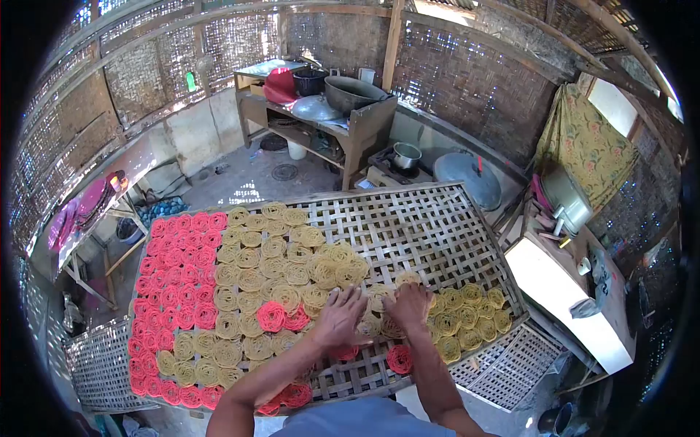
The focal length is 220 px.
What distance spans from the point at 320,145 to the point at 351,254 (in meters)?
1.174

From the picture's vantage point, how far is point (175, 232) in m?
0.535

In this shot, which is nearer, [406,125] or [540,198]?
[540,198]

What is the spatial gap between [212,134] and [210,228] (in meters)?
1.667

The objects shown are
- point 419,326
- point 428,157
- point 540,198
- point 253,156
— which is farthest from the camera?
point 253,156

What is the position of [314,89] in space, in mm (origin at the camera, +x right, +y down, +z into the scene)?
(-283, -970, 1515)

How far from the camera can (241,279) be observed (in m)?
0.493

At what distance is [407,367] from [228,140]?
2360 mm

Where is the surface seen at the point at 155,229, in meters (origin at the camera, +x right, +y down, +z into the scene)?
(-0.637, 0.045, 0.519)

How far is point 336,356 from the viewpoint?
1.308 ft

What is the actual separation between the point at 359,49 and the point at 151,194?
2.128 m

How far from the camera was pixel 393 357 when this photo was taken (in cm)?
41.2

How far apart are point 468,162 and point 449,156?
0.358 feet

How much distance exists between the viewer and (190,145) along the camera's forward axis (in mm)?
1619

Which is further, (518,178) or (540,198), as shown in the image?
(518,178)

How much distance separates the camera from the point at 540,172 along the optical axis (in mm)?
914

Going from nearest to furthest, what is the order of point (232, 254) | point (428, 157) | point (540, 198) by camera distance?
point (232, 254) → point (540, 198) → point (428, 157)

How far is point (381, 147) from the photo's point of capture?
161.6cm

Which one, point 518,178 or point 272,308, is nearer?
point 272,308

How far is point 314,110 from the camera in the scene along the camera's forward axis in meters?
1.368

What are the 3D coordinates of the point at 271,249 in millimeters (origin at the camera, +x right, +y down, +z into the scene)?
(-210, 89, 560)

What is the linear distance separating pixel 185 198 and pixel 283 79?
137.7cm

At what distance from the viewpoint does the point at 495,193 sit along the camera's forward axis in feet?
3.302
